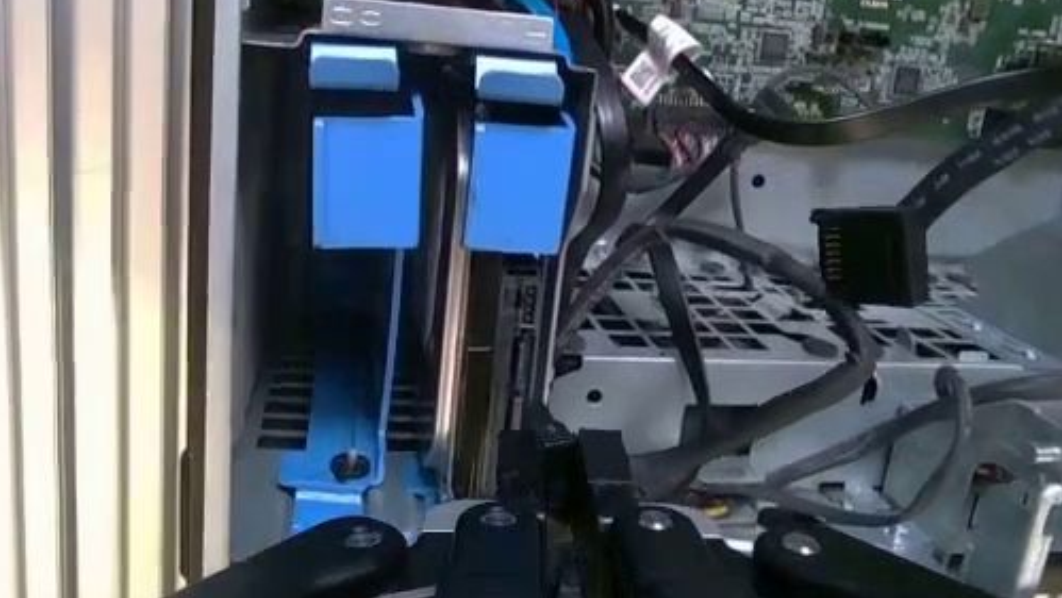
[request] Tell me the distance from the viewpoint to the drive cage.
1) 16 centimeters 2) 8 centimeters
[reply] 1
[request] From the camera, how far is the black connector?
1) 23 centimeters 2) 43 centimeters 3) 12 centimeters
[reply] 3
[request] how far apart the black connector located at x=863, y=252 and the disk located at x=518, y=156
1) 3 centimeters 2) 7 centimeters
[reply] 2
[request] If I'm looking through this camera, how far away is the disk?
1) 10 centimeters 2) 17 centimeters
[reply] 2
